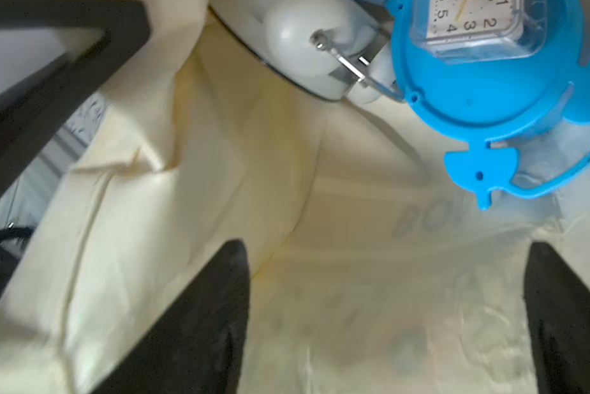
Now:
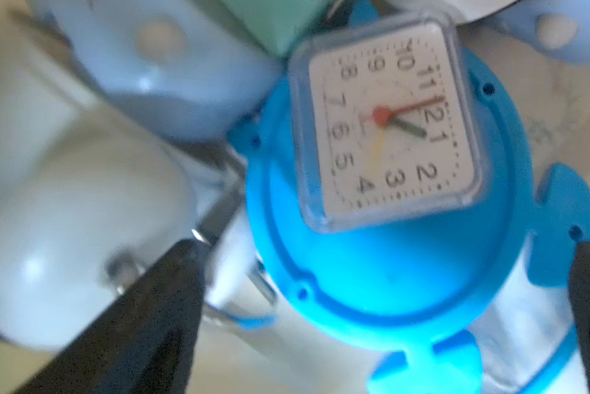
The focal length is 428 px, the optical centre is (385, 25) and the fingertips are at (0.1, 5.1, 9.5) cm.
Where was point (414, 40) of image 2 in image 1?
out of view
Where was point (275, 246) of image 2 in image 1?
[404, 69]
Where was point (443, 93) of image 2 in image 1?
out of view
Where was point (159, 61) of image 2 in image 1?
out of view
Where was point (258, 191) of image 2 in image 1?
[398, 36]
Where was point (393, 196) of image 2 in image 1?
[466, 35]
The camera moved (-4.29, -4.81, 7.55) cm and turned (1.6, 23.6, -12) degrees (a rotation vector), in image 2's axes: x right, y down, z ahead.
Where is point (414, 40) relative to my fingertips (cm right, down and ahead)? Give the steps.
Match in image 1: out of view, so can't triangulate
Depth ~ 14.9 cm
Right of the camera = (x - centre x) * depth / focal length = (414 - 385) * 14.9 / 428 = 1.0 cm
Down from the camera = (y - centre y) * depth / focal length = (40 - 25) * 14.9 / 428 = 0.5 cm
From the fingertips = (right, down, depth) - fingertips = (1.0, 0.5, 14.9) - (0.1, 5.1, 9.5) = (0.9, -4.6, 5.4) cm
Would the fingertips close on that exact spot? no
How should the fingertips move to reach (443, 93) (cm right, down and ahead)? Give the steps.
Match in image 1: out of view, so can't triangulate
Depth ~ 14.2 cm
Right of the camera ~ 1.9 cm
Down from the camera ~ 2.1 cm
From the fingertips = (right, down, depth) - fingertips = (1.9, 2.1, 14.2) - (0.1, 5.1, 9.5) = (1.8, -3.0, 4.7) cm
Would the fingertips close on that exact spot? no
